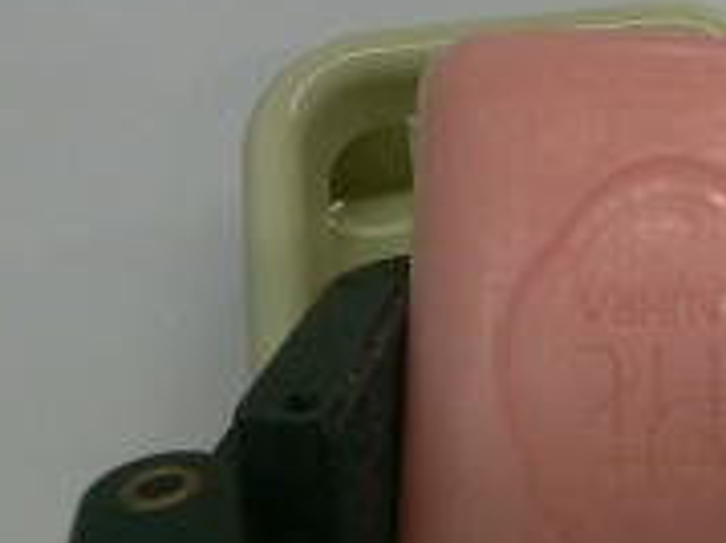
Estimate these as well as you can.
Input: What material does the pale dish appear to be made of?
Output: Glossy plastic, it appears.
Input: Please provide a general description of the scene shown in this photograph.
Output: A pink bar with rounded corners and embossed markings, resembling soap, is seen over a pale yellowish-green dish. A dark gripper finger is positioned against the left side of the bar. The background is a plain grey surface.
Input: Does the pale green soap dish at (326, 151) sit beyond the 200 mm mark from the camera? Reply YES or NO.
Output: NO.
